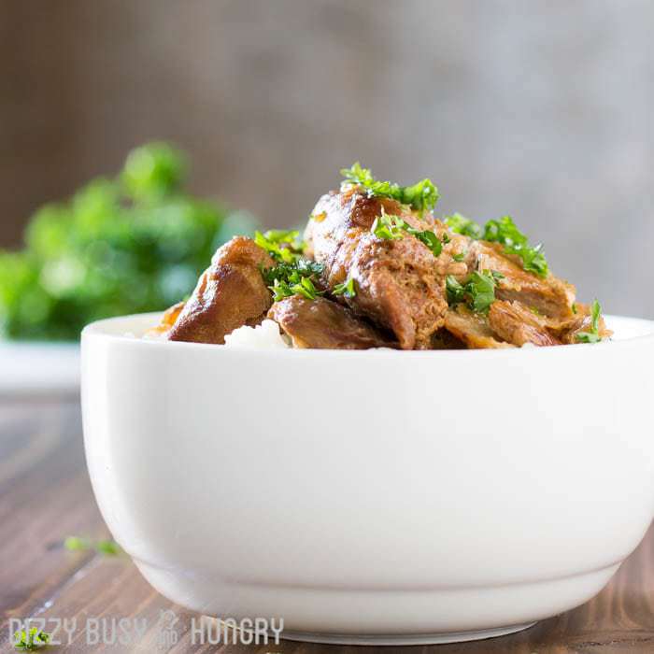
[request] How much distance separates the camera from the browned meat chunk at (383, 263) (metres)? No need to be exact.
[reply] 0.41 m
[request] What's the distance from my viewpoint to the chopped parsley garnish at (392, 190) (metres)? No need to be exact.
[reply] 0.45 m
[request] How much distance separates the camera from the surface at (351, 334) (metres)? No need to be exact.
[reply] 0.42 m
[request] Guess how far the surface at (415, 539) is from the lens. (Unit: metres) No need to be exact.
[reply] 0.40 m
